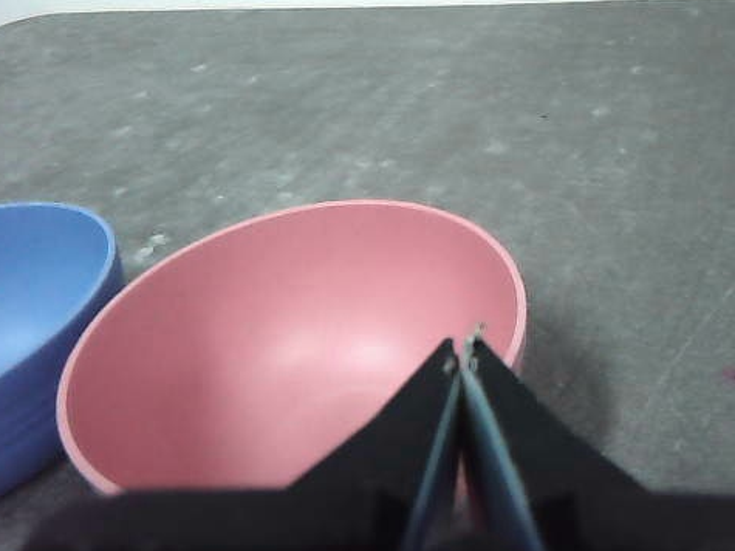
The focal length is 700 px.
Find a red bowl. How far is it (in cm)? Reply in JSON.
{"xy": [256, 347], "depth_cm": 29.2}
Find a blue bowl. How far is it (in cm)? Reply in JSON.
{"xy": [39, 270], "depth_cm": 33.6}
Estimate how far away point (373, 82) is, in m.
0.61
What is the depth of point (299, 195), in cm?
45.4
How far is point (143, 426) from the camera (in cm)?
24.1
